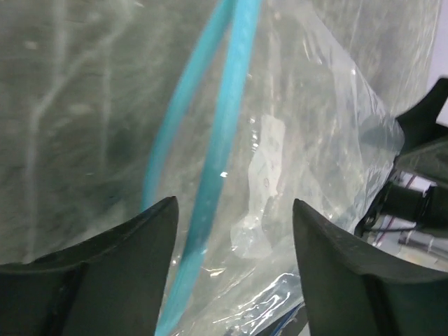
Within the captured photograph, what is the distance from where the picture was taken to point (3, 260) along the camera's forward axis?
131mm

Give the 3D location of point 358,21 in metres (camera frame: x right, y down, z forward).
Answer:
(0.148, -0.161, 0.321)

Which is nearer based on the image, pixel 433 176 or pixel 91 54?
pixel 91 54

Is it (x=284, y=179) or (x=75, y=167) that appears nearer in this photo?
(x=75, y=167)

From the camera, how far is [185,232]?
0.204 meters

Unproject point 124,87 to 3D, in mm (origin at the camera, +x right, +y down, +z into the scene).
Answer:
(-48, -39, 151)

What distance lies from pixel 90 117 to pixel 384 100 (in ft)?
1.441

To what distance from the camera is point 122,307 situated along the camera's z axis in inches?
3.47

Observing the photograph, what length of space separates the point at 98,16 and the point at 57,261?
107 millimetres

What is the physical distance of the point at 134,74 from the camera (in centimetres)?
15.3

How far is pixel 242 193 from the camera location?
0.238 m

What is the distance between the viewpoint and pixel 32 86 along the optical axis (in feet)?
0.407

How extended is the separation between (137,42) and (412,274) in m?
0.148

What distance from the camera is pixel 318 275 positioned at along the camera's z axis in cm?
9.5

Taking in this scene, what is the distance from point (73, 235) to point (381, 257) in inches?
5.32

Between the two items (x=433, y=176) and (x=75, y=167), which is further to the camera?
(x=433, y=176)

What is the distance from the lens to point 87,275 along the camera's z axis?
7.0 centimetres
